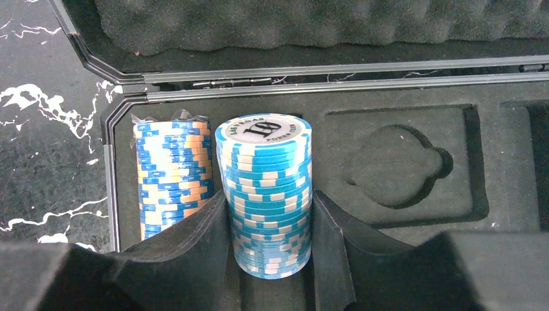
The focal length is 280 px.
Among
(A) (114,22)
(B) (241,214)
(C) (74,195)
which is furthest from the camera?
(C) (74,195)

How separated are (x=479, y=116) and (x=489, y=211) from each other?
2.17 inches

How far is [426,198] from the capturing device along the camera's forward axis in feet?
0.557

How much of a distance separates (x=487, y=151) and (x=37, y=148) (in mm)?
295

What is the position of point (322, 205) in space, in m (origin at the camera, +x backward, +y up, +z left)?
(-0.115, -0.019, -0.019)

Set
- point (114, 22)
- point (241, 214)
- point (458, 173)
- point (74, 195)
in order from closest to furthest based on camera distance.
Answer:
1. point (241, 214)
2. point (114, 22)
3. point (458, 173)
4. point (74, 195)

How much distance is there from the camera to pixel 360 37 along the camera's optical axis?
0.513 feet

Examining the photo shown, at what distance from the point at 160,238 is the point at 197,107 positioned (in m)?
0.087

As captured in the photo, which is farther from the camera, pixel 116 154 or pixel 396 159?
pixel 396 159

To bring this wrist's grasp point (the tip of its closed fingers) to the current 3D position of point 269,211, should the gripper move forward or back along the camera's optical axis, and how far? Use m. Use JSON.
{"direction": "back", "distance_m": 0.036}

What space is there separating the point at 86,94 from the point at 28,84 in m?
0.041

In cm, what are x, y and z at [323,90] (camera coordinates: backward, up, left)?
(-15.6, 3.8, -2.7)

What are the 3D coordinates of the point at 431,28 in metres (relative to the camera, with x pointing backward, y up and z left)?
(-0.157, 0.073, -0.088)

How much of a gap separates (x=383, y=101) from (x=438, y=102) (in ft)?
0.106

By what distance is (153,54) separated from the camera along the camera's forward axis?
15.1cm

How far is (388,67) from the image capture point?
6.10 inches

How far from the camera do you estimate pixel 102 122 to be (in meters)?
0.150

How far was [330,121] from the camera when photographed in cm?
16.6

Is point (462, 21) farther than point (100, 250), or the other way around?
point (100, 250)

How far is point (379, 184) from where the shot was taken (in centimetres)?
17.8

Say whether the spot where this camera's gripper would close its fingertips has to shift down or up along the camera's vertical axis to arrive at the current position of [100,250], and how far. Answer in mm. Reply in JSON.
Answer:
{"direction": "down", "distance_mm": 47}

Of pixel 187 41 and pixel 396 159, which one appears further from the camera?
pixel 396 159

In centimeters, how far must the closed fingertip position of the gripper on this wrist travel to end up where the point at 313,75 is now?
6.9

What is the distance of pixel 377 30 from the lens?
15.5cm

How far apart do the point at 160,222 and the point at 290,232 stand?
0.209ft

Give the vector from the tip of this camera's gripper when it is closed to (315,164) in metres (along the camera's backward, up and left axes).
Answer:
(-0.007, 0.016, -0.024)

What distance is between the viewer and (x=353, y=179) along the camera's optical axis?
176 mm
